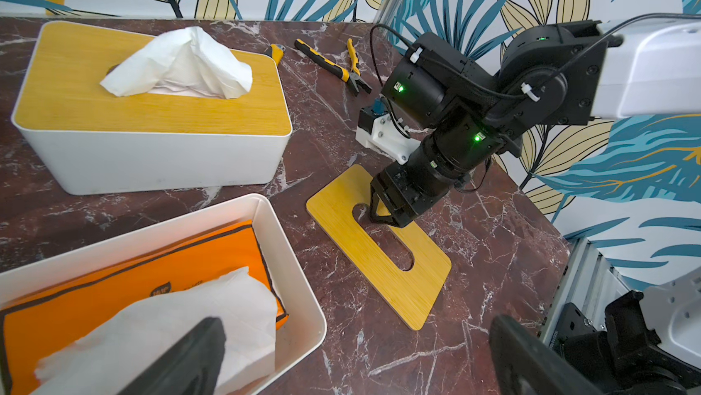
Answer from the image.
pointing at the tissue paper at (184, 63): required horizontal and vertical move
In millimetres, please. A rough figure will do. Format: JSON Use signs: + is left and up.
Answer:
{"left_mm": 153, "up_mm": 55}
Quick check: fingertips to the orange pack at (51, 318), along the approach axis, how far? In millimetres, please. A rough figure will do. Format: JSON
Answer:
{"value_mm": 51}
The orange pack at (51, 318), left of the hand or right of it? Format: JSON
Answer:
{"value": "left"}
In order to align with the tissue box at (109, 143), should the arm translate left or right? Format: JSON
Answer:
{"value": "left"}
Estimate the camera's range to the tissue paper at (184, 63). In millimetres, please. A rough figure will do. Format: JSON
Answer:
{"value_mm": 248}
